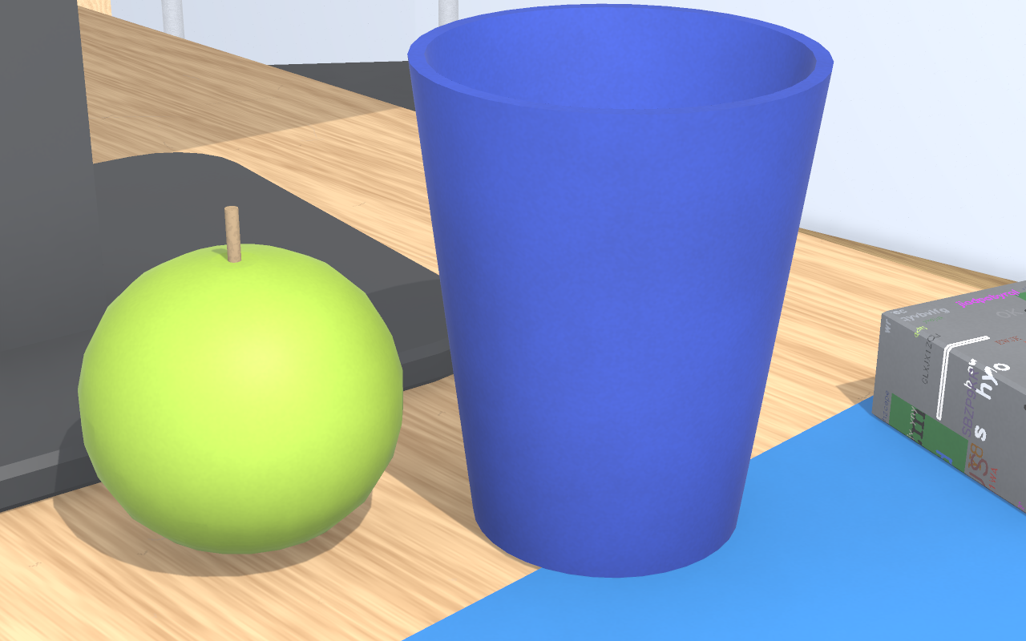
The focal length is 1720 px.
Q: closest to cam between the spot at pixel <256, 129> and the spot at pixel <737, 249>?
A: The spot at pixel <737, 249> is the nearer one.
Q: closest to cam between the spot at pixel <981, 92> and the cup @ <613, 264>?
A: The cup @ <613, 264> is the nearer one.
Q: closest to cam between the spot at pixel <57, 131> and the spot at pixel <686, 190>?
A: The spot at pixel <686, 190> is the nearer one.
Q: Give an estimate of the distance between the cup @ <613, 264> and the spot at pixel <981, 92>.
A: About 268.7 centimetres apart.
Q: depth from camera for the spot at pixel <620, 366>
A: Looks like 29.6 centimetres.
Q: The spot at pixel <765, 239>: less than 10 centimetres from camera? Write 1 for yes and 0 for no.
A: 0
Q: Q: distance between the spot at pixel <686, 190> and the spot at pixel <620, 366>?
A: Around 3.5 centimetres.
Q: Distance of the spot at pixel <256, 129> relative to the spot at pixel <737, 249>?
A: Roughly 31.6 centimetres.
